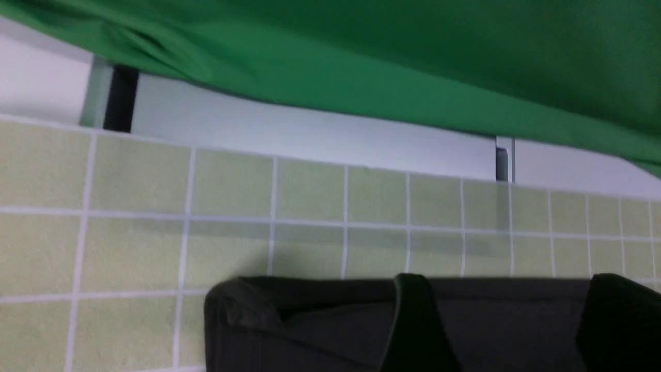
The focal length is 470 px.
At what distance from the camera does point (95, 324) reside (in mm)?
225

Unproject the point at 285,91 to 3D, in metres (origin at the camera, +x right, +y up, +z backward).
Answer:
(-0.028, 0.060, -0.280)

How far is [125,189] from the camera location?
0.240 metres

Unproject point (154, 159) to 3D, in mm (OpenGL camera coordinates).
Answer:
(-94, 17, -248)

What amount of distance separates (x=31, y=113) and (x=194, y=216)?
9.1cm

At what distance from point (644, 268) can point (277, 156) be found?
369mm

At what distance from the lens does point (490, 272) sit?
346 mm

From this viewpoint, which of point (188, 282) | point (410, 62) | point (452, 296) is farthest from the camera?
point (452, 296)

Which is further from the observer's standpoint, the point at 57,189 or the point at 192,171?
the point at 192,171

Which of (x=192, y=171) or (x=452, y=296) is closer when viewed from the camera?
(x=192, y=171)

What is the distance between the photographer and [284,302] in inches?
10.51

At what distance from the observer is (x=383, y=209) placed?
31.0cm

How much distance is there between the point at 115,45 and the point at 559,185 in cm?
34.7

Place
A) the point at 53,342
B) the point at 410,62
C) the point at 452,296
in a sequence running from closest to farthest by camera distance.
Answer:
the point at 53,342
the point at 410,62
the point at 452,296

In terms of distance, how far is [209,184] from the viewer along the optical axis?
0.853ft

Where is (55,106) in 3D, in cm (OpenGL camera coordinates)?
(-13.6, 4.2, -23.1)

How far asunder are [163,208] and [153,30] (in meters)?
0.093

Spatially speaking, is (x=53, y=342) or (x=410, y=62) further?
(x=410, y=62)

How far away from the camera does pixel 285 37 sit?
0.264m

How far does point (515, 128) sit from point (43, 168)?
12.06 inches

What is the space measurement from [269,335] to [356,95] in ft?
0.507

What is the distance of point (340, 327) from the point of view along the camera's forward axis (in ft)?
0.920

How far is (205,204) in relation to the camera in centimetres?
25.7
